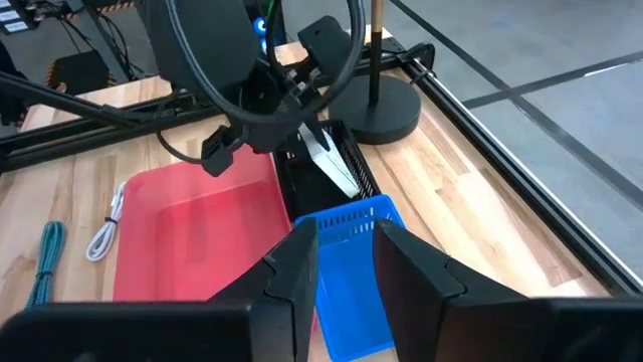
### How far does the black bin seen at (300, 186) sit from the gripper fingertips?
roughly 31.7 centimetres

### How far does the block seen at (327, 156) sit from the gripper fingertips?
roughly 25.2 centimetres

### How far does the blue bin seen at (351, 266) sit from the gripper fingertips?
roughly 28.7 centimetres

